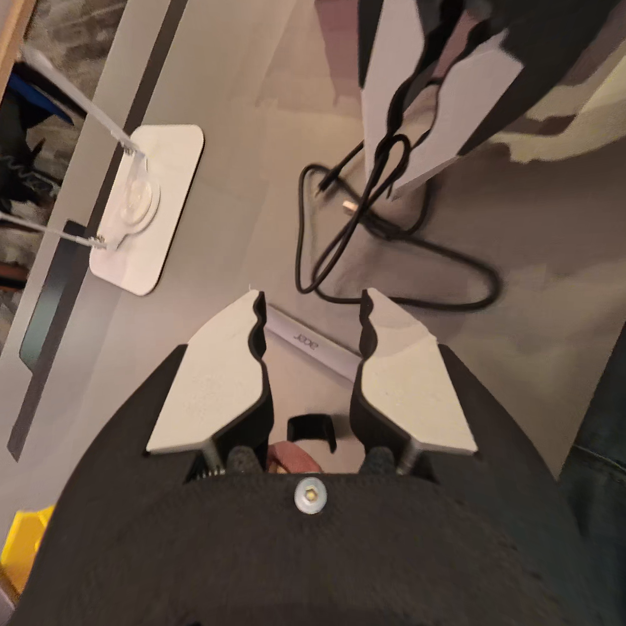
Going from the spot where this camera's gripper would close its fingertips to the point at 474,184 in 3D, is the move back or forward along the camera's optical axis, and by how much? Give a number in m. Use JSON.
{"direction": "forward", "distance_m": 0.052}

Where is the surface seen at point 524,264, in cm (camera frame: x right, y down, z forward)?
(14.1, -3.2, 17.6)

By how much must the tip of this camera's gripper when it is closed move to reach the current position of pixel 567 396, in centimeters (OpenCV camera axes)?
(15.3, 6.1, 1.5)

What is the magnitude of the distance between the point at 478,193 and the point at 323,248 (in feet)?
0.411

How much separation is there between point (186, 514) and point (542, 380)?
0.203 m

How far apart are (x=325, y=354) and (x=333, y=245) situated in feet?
0.315

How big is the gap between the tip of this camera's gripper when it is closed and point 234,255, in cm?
17.3

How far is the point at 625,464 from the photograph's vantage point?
17.1cm

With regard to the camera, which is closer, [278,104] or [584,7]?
[584,7]

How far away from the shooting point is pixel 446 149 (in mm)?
140

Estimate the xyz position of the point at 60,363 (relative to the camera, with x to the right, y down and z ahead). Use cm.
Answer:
(-38.6, 7.7, 40.1)

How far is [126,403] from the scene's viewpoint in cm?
7.0

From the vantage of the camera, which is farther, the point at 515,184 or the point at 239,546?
the point at 515,184

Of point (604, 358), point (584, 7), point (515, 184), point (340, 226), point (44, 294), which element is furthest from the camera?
point (44, 294)

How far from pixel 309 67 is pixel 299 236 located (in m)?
0.188

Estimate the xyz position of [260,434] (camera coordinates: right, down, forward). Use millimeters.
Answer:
(-15, 35, 75)

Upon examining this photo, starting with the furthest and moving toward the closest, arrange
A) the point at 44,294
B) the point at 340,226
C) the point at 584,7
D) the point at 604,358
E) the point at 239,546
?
the point at 44,294 > the point at 340,226 > the point at 604,358 > the point at 584,7 > the point at 239,546

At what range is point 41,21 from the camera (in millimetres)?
2724

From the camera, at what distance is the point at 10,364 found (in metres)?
0.469

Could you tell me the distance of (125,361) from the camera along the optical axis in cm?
33.7

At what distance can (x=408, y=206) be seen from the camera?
213mm

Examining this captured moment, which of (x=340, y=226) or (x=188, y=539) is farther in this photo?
(x=340, y=226)

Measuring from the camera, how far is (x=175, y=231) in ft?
1.081

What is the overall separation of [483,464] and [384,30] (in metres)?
0.174

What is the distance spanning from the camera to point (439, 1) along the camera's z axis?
4.34 inches

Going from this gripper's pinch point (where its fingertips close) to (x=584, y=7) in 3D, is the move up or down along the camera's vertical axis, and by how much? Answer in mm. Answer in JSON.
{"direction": "up", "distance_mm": 88}

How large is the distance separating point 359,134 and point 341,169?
38 millimetres
